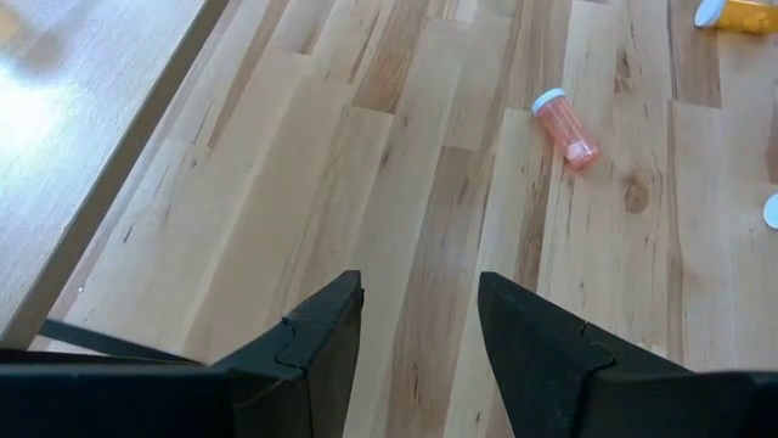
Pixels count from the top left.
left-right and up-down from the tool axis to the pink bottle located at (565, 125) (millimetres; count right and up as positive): [123, 22]
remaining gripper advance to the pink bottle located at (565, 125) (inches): 8.4
